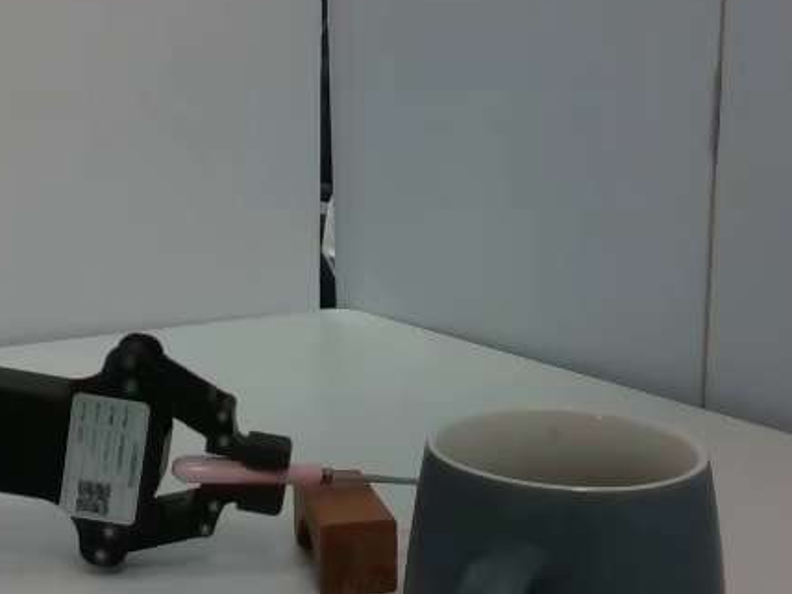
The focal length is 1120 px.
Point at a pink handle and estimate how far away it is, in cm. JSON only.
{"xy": [217, 472], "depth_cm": 44.8}
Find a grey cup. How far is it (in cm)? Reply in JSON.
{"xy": [567, 576], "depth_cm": 27.8}
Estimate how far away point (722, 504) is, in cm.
52.6
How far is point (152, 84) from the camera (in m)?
0.922
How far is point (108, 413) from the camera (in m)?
0.431
